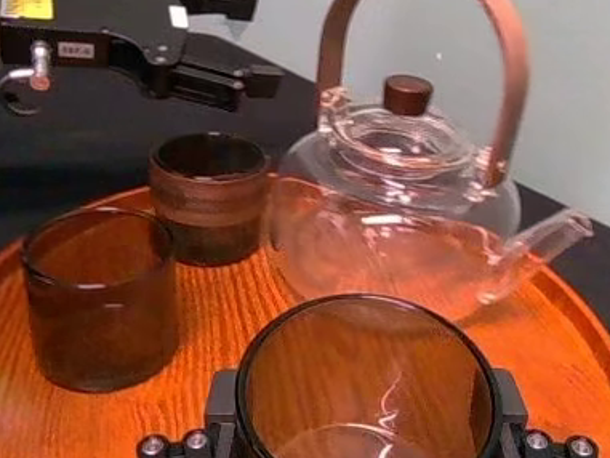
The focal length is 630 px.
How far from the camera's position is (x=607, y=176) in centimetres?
47.0

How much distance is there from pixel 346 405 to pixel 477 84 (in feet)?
1.351

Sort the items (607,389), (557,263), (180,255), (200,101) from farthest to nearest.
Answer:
(557,263) > (180,255) > (200,101) > (607,389)

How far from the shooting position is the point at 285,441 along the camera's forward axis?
19.7 cm

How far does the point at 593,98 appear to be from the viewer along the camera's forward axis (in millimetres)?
463

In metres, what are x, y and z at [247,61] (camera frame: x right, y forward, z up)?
(-0.071, 0.776, 0.207)

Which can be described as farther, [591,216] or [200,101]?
[591,216]

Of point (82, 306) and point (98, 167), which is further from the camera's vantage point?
point (98, 167)

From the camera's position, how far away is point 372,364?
19.9cm

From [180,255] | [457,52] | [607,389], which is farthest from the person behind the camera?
[457,52]

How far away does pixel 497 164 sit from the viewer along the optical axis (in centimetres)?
29.8

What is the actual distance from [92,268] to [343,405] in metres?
0.169

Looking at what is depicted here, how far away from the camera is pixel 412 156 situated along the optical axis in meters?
0.315

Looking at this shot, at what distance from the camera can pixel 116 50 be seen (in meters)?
0.348

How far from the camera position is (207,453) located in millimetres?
156

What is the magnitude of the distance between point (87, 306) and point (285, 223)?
0.114 metres

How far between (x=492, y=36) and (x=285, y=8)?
0.980 ft

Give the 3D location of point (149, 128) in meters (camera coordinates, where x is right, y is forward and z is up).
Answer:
(-0.139, 0.569, 0.090)

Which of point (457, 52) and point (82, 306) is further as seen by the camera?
point (457, 52)

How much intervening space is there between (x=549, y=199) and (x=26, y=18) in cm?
39.2

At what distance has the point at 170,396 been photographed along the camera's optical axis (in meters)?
0.291

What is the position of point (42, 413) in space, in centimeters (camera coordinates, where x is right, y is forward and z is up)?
(-11.1, 27.6, -7.8)

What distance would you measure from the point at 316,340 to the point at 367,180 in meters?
0.141
